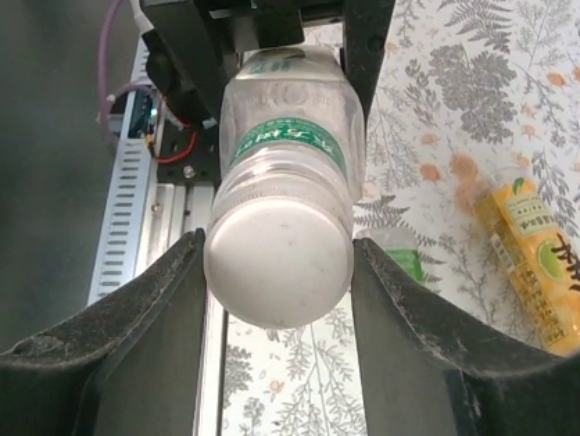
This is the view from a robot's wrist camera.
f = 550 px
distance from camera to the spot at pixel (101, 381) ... 2.5 in.
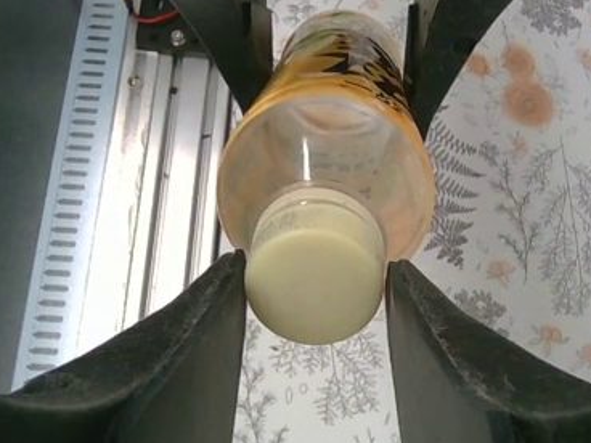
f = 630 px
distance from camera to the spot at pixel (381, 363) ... 18.5 in.
